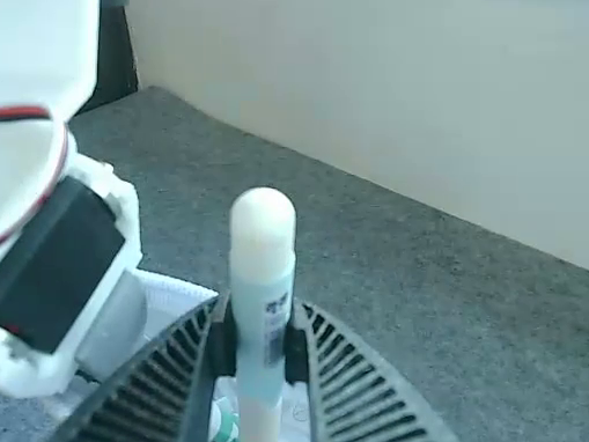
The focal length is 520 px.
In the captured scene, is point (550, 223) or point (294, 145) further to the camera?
point (294, 145)

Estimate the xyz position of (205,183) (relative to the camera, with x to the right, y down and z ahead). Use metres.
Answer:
(-0.090, -0.038, 0.527)

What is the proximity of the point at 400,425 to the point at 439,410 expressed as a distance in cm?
26.8

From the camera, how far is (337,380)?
98 mm

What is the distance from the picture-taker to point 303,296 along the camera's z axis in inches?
15.89

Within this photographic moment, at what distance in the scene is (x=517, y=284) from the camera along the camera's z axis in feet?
1.356

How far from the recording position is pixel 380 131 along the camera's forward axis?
1.639 feet

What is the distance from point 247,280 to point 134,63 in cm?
69.8

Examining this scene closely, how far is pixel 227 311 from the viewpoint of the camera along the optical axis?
12.0 centimetres

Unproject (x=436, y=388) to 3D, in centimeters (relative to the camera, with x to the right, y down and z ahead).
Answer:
(9.2, 10.8, 34.2)

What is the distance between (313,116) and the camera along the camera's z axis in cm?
54.7

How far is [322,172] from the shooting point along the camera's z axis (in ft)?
1.763

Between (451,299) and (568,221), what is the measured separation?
0.117 metres

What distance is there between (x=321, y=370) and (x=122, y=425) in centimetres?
3.7

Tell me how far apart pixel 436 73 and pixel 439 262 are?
0.157 meters

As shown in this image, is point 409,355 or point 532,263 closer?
point 409,355

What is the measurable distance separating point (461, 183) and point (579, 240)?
0.341 ft

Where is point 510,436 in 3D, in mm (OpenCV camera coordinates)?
(129, 129, 316)

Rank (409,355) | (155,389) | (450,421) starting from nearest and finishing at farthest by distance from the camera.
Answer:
1. (155,389)
2. (450,421)
3. (409,355)

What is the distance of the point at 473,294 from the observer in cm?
40.5

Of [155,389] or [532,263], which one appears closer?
[155,389]

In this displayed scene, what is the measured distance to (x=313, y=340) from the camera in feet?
0.362

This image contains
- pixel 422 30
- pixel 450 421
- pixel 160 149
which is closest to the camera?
pixel 450 421
